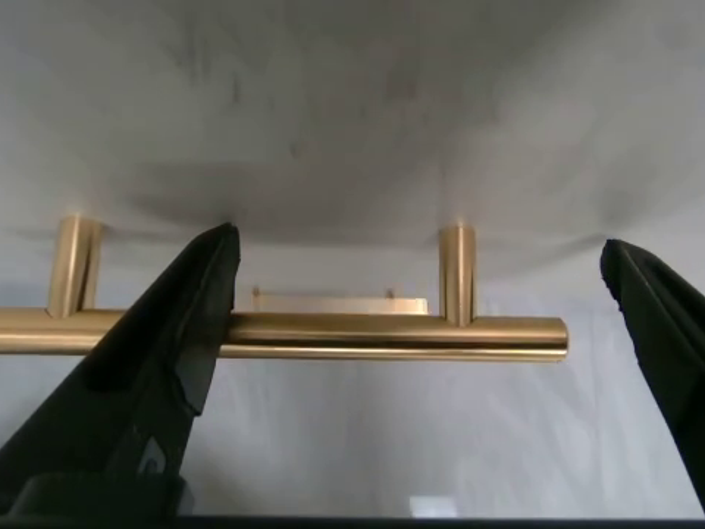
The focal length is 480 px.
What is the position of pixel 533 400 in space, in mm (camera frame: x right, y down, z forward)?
(196, 147, 505)

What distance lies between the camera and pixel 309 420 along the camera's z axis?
504mm

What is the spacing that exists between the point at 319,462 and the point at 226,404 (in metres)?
0.11

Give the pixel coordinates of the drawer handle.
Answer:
(334,337)

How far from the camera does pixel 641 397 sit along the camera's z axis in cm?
50.4

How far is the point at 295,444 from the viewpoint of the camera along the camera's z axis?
1.643ft

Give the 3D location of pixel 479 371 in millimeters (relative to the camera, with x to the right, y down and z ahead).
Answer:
(137, 115, 509)

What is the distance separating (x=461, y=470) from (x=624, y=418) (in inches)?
7.43

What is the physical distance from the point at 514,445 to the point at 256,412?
274mm

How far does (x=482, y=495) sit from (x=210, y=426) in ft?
0.95

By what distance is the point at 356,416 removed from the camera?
50.4cm

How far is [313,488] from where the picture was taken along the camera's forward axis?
49.5 cm

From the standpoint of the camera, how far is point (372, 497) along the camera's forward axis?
1.618 feet

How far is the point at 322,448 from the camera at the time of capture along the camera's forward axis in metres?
0.50

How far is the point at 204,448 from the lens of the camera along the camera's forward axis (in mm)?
499
